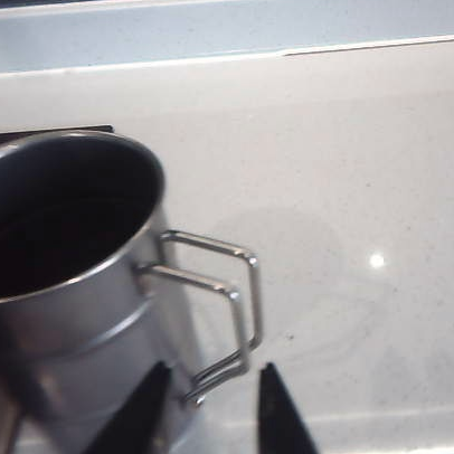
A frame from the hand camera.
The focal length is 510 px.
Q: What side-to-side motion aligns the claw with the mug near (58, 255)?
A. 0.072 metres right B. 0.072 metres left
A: B
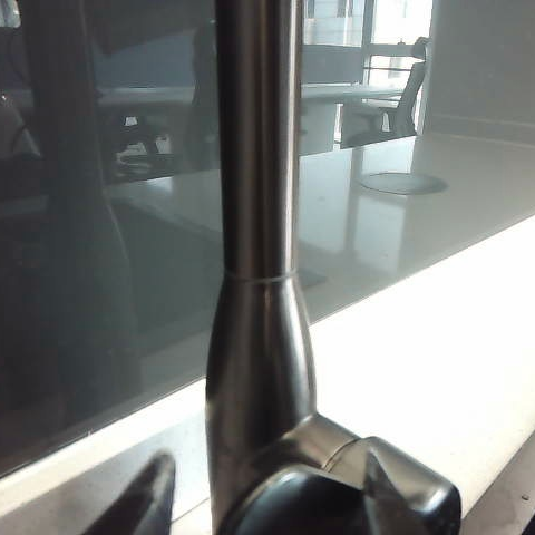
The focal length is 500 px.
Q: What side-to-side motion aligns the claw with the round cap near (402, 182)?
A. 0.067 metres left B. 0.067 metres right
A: B
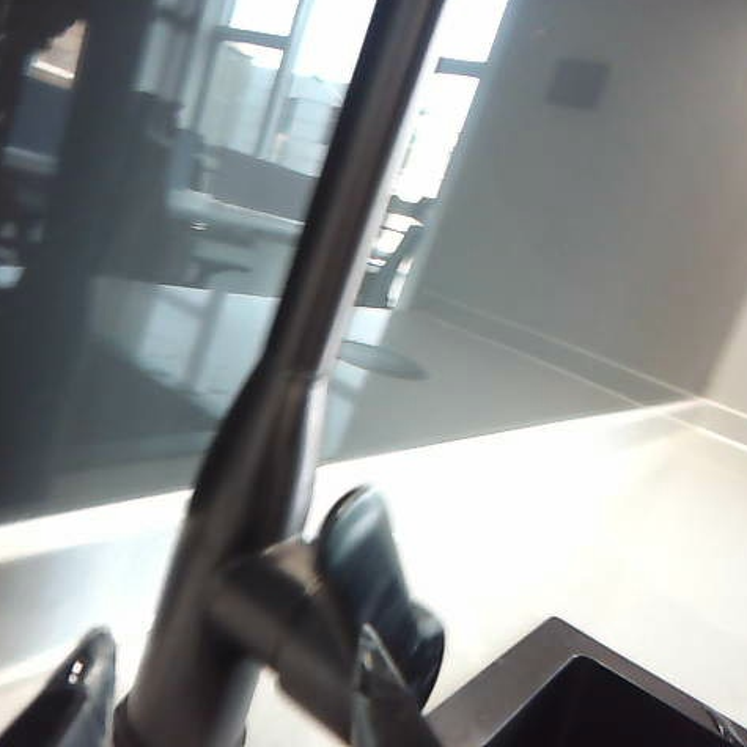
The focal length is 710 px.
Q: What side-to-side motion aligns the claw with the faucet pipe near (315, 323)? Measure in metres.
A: 0.011 metres right.
